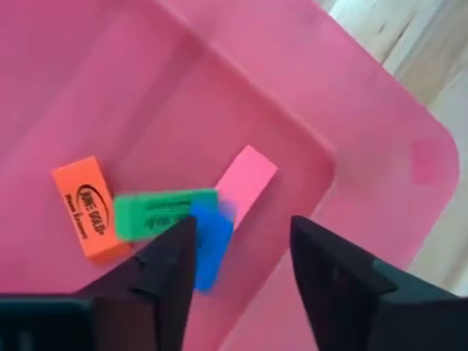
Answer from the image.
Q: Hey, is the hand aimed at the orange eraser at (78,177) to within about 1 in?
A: Nope.
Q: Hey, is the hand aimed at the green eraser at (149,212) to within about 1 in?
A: Nope.
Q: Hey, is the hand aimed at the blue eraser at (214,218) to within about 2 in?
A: Yep.
